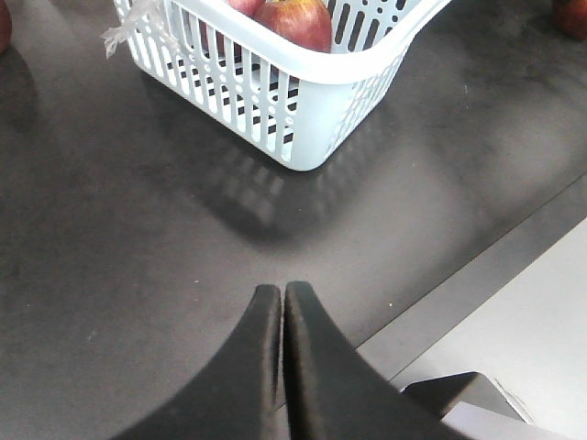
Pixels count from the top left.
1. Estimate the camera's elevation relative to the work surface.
The camera is at 33.1 cm.
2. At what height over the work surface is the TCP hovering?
The tips are 21.3 cm up.
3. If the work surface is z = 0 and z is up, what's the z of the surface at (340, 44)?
It's 2.3 cm up.
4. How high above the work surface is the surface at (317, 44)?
Its height is 4.9 cm.
